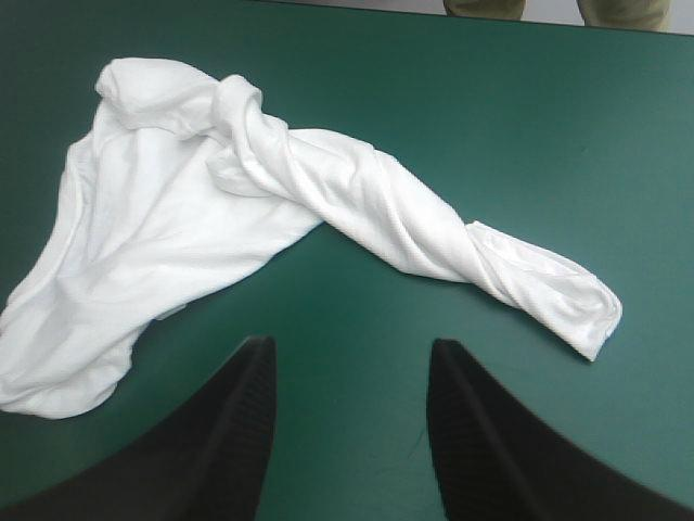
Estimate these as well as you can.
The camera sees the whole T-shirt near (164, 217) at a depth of 20 inches.
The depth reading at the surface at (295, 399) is 16 inches.
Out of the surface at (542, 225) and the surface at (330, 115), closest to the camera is the surface at (542, 225).
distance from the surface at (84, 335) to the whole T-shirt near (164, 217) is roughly 5 inches
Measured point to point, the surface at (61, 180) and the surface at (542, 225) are 18 inches apart.
